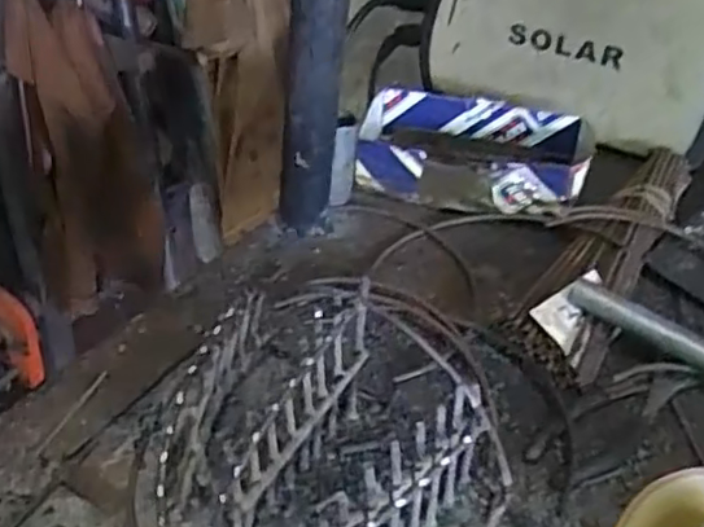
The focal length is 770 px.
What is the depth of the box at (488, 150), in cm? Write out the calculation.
Opposite edges: (356, 141), (590, 166)
Real size ≈ 25.7 cm
Size in pixels = sqrt((590 - 356)^2 + (166 - 141)^2) = 235 px
Distance from the camera = focal length * real size / size in pixels = 770 * 25.7 / 235 = 84.2 cm
